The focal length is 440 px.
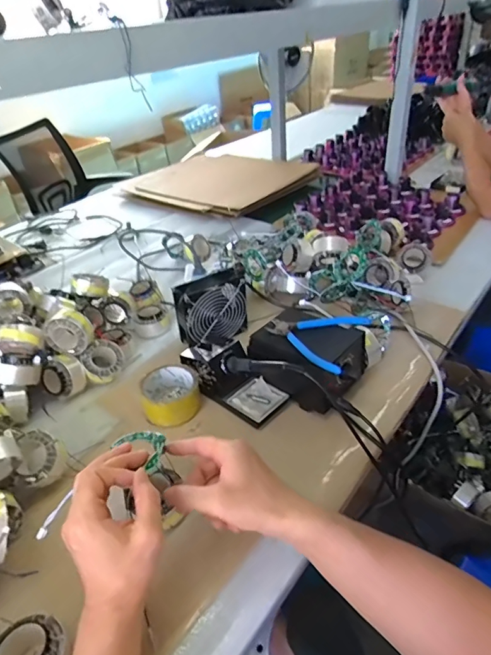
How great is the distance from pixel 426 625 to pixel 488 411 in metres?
0.775

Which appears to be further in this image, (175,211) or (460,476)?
(175,211)

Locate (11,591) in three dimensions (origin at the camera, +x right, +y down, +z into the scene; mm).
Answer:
(-243, 273, 455)

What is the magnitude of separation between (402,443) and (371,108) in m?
1.734

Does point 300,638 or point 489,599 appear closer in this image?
point 489,599

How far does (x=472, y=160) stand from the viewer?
3.956 feet

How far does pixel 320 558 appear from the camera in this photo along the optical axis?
0.421 metres

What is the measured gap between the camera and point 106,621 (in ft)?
1.172

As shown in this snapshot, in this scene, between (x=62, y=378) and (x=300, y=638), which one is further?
(x=300, y=638)

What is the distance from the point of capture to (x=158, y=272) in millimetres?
1059

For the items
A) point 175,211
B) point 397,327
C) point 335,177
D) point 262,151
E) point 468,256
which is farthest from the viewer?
point 262,151

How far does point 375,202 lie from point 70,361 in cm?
89.9

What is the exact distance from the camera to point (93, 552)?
368 mm

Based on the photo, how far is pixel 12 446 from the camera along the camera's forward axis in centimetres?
51.3

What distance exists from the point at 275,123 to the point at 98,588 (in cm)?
155.7

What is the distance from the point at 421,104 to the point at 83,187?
65.61 inches

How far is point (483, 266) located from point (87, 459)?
0.986 metres

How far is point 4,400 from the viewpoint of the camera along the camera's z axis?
624mm

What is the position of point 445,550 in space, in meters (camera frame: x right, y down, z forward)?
(0.371, 0.413, 0.813)

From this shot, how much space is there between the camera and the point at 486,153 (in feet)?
4.012

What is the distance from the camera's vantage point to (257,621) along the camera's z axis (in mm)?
427

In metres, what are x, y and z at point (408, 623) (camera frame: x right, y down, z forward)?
(0.149, 0.271, 0.402)

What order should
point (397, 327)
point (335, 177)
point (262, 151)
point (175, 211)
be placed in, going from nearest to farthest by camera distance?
point (397, 327), point (175, 211), point (335, 177), point (262, 151)
